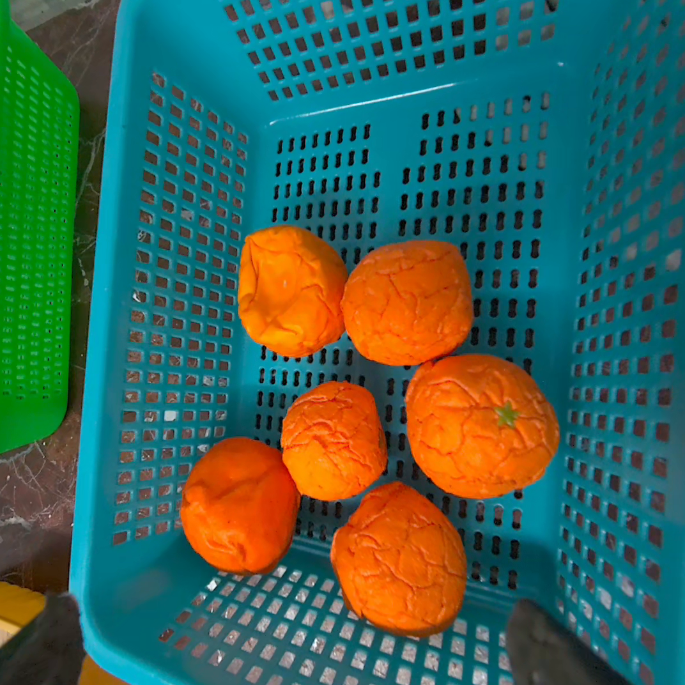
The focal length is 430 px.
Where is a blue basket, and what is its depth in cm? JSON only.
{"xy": [544, 123], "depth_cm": 23.4}
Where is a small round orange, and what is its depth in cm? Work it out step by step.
Location: (241, 496)
Edges: (183, 494), (296, 516)
Size in pixels = √((296 - 183)² + (516 - 494)²) = 115 px
Actual size ≈ 6.4 cm
Distance = focal length · actual size / size in pixels = 430 · 6.4 / 115 = 23.9 cm
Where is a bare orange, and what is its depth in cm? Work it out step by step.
Location: (335, 456)
Edges: (283, 454), (382, 429)
Size in pixels = √((382 - 283)² + (454 - 429)²) = 102 px
Actual size ≈ 5.4 cm
Distance = focal length · actual size / size in pixels = 430 · 5.4 / 102 = 22.8 cm
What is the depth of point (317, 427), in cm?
22.0
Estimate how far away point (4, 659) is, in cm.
7.5
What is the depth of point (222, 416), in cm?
30.0
